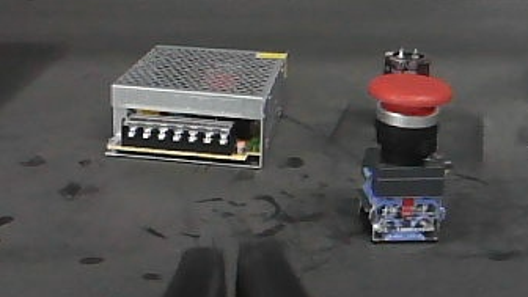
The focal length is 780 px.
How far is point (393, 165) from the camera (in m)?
0.365
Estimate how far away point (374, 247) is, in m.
0.370
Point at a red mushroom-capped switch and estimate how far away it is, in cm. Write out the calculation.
Position in the image: (404, 93)
Edges: (368, 90), (450, 99)
Span in the image = √((450 - 368)² + (99 - 90)²) = 82 px
True span ≈ 3.8 cm
Distance = focal length · true span / span in the image = 780 · 3.8 / 82 = 36.1 cm
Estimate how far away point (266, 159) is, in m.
0.467
